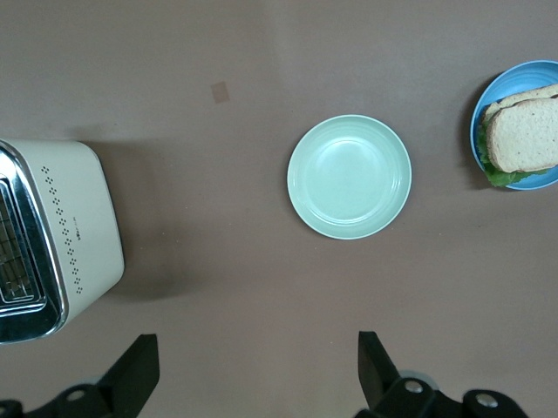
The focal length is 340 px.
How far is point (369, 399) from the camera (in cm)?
13.1
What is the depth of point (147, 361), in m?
0.138
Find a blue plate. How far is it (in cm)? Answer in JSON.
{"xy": [511, 77], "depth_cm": 52.7}
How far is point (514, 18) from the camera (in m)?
0.519
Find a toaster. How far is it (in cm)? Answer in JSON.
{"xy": [52, 235], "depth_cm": 39.9}
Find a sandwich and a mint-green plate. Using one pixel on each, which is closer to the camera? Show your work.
Sandwich: pixel (524, 134), depth: about 48.8 cm
Mint-green plate: pixel (350, 177), depth: about 55.3 cm
Comparison: 48.8 < 55.3
Closer to the camera: sandwich
